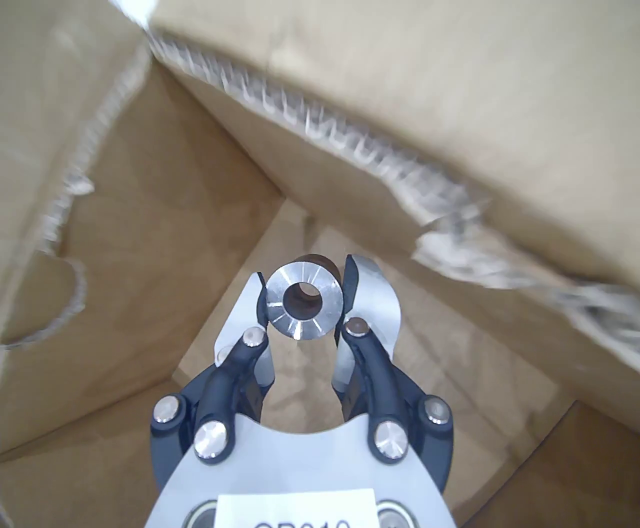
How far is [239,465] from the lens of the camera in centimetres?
6.0

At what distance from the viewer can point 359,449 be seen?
62 millimetres

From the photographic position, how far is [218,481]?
0.058m

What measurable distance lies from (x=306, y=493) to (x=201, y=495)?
0.025 meters

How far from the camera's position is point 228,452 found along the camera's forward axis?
61 mm

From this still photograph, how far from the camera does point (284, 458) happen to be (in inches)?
2.39

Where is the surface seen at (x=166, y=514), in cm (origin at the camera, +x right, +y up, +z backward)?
(-3.4, -6.0, -5.4)

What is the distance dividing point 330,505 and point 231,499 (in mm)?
23

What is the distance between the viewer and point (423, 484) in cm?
5.7

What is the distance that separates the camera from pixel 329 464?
6.0cm

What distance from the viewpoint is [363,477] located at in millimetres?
58

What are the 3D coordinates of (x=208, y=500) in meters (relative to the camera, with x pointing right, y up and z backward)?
(-0.024, -0.056, -0.055)

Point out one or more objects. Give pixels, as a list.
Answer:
- short metal cylinder (304,301)
